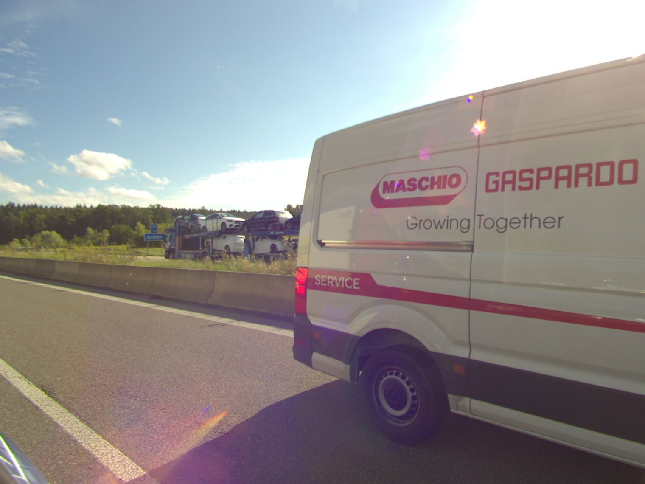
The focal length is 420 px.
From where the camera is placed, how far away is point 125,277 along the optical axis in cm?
1530

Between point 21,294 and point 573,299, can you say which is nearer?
point 573,299

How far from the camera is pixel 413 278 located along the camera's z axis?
9.93ft

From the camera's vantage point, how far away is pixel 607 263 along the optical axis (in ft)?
7.37

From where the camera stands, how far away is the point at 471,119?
2892mm

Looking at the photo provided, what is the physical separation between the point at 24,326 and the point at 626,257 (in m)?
9.96

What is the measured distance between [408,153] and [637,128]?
1.44 meters

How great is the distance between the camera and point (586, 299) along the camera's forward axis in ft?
7.48

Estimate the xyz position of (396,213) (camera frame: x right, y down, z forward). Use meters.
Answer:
(0.57, -0.21, 3.24)

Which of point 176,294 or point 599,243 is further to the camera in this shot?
point 176,294

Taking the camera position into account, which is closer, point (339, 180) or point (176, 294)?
point (339, 180)

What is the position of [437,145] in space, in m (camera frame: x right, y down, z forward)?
(0.84, -0.69, 3.06)

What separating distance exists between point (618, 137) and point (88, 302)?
42.8 ft

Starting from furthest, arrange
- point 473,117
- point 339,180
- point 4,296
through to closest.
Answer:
1. point 4,296
2. point 339,180
3. point 473,117

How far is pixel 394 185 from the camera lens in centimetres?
327

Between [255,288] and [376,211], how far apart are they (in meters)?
7.10

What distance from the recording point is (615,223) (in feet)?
7.35

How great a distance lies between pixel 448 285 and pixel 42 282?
22.4 metres

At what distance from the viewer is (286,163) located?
4211mm

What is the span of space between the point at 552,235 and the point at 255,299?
26.9 ft

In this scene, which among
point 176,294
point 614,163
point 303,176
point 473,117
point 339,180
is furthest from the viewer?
point 176,294

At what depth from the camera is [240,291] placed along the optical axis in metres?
10.4

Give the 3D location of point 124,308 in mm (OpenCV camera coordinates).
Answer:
(-4925, 1620, 10887)
